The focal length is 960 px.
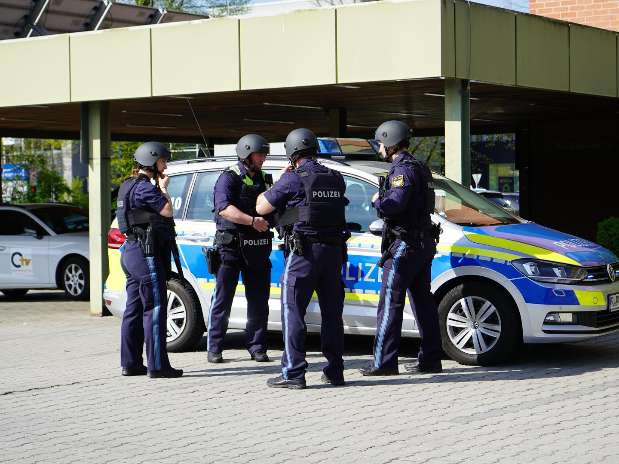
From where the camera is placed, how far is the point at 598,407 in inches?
260

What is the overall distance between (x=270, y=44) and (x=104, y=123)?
3.11 meters

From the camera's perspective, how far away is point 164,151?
8079mm

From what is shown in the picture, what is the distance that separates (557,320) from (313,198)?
2342 mm

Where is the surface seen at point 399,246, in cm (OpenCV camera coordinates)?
(72, 11, 761)

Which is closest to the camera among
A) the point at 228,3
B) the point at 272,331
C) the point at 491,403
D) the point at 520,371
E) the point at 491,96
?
the point at 491,403

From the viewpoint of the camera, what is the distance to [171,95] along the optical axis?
39.1 feet

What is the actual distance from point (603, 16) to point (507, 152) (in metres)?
36.4

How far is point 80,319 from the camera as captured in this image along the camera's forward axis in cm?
1259

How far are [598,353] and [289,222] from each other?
352 cm

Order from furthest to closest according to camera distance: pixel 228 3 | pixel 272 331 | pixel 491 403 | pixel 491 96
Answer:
pixel 228 3, pixel 491 96, pixel 272 331, pixel 491 403

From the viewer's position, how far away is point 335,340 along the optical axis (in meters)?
7.40

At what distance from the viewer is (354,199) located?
8.65 m

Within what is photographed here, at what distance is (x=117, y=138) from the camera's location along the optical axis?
2278 centimetres

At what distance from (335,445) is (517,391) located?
208cm

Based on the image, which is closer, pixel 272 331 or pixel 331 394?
pixel 331 394

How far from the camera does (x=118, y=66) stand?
12.1 meters

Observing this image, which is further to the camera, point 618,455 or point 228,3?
point 228,3

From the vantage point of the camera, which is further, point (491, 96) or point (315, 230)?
point (491, 96)

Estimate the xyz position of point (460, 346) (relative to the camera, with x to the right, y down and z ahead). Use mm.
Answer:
(1295, 985, 8204)

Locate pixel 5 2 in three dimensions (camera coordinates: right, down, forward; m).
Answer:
(-5.50, -4.15, 17.60)

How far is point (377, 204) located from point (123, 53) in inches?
223

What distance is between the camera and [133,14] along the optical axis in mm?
19109
